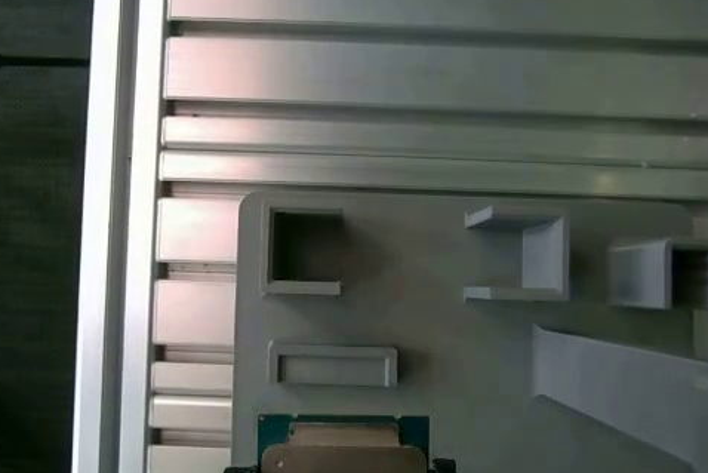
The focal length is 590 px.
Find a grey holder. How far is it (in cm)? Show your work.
Position in the image: (667, 273)
Endpoints: (670, 237), (670, 307)
Size in pixels = 307 − 237 = 70 px
True size ≈ 2.9 cm
Distance = focal length × true size / size in pixels = 590 × 2.9 / 70 = 24.4 cm
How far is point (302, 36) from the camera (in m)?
0.293
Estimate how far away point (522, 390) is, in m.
0.276
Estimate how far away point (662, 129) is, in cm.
28.8
